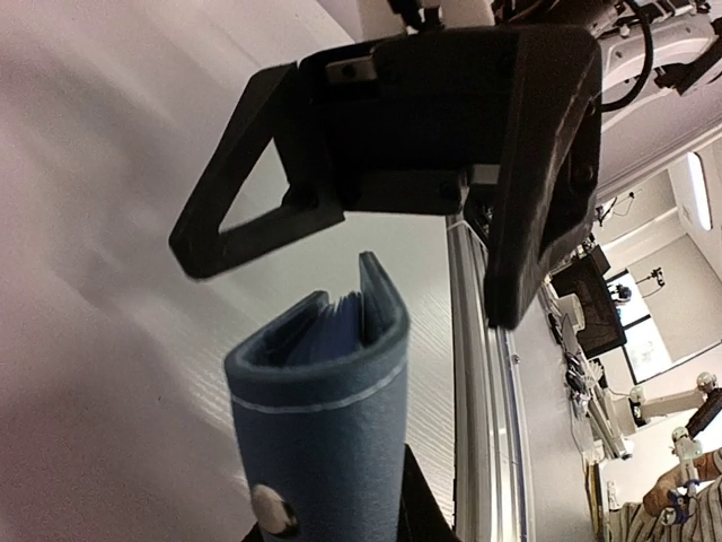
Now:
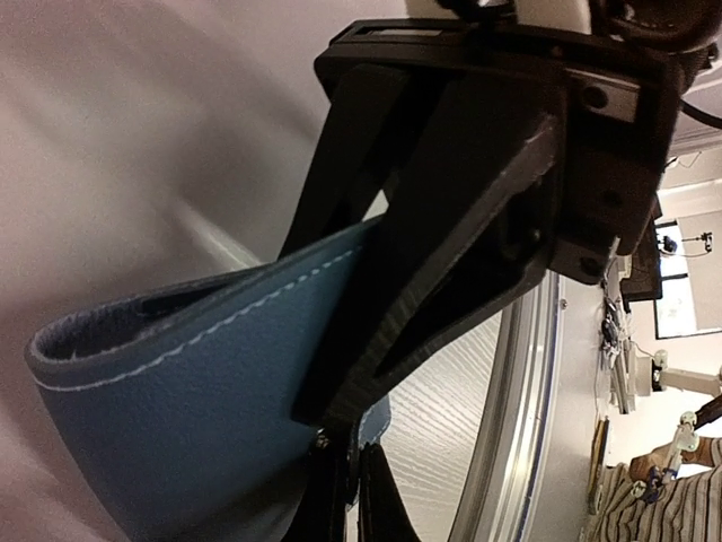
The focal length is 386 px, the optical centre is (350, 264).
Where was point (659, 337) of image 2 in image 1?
[637, 381]
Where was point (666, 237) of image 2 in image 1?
[619, 286]
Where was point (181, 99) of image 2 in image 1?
[152, 210]
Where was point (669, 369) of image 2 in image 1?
[648, 401]
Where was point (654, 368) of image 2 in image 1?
[633, 405]
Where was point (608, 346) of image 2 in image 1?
[577, 394]
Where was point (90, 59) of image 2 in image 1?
[82, 176]
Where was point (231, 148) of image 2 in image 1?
hidden
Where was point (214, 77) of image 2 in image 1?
[176, 193]
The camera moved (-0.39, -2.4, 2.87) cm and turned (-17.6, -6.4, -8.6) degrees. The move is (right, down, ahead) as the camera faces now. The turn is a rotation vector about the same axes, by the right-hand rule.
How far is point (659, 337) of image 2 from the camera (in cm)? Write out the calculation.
Match in image 1: (637, 381)
Lens distortion: too large to triangulate
Depth ≈ 352.5 cm
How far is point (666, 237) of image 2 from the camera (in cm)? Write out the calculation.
Match in image 1: (619, 286)
Lens distortion: too large to triangulate
Depth ≈ 210.0 cm
